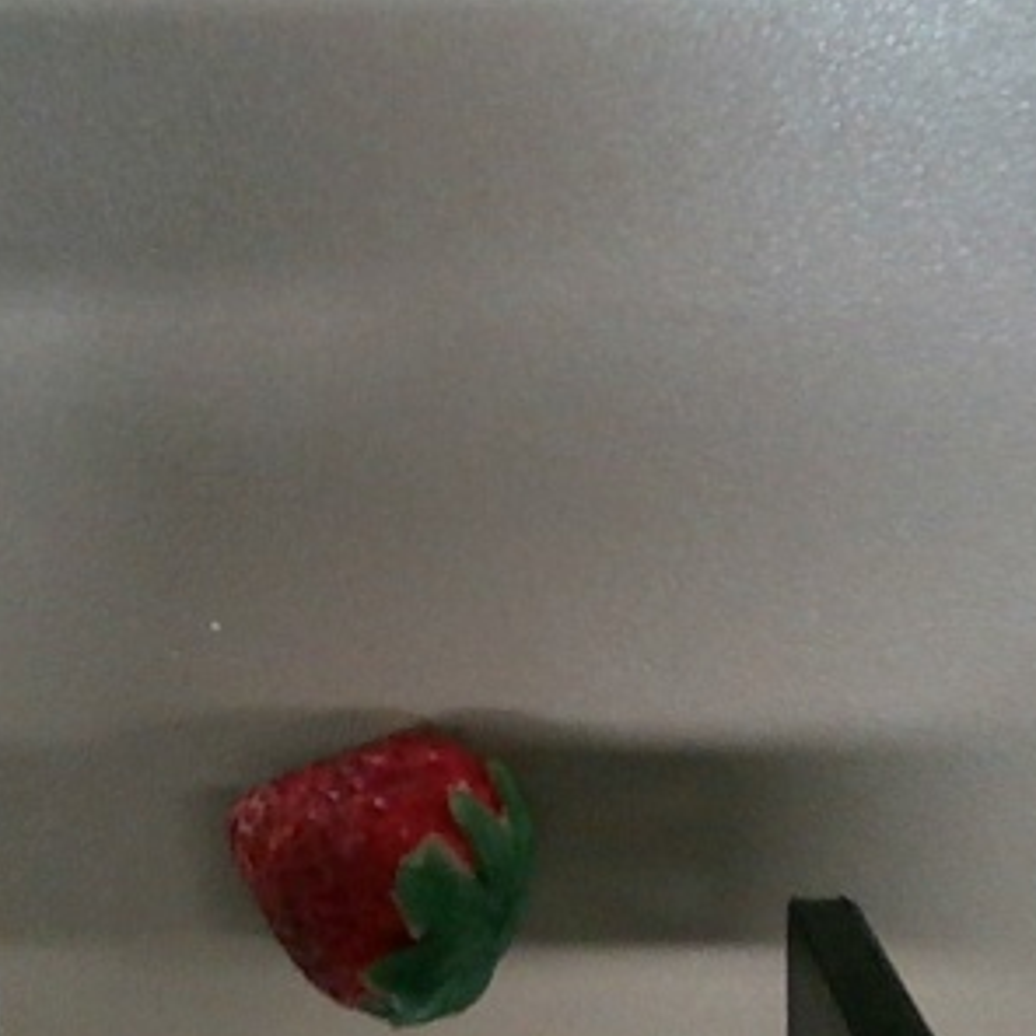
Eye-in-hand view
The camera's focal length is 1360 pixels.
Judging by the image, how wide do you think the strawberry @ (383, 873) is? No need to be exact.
Roughly 0.03 metres
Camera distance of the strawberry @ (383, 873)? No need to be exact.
Roughly 0.15 metres
